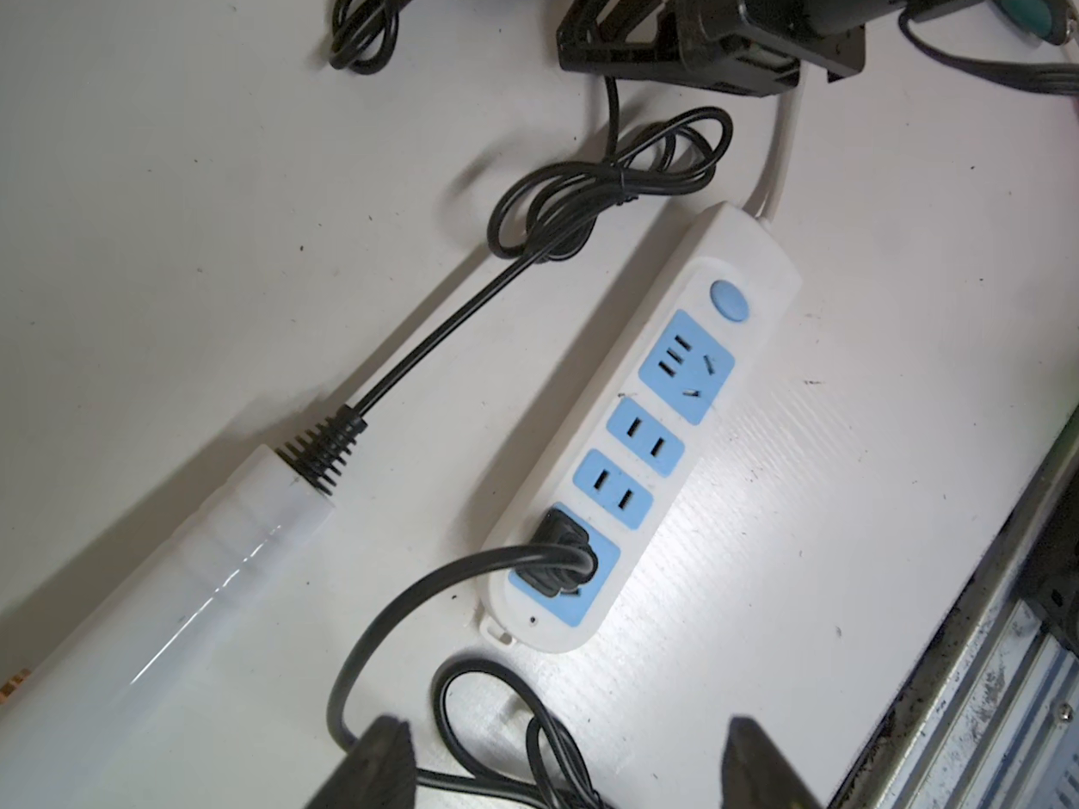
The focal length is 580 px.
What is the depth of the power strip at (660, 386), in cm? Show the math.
Actual size ≈ 18.9 cm
Edges: (507, 643), (758, 222)
Size in pixels = sqrt((758 - 507)^2 + (643 - 222)^2) = 490 px
Depth = focal length * actual size / size in pixels = 580 * 18.9 / 490 = 22.4 cm
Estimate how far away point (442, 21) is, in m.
0.237
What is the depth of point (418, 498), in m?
0.229
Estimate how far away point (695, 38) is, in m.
0.185
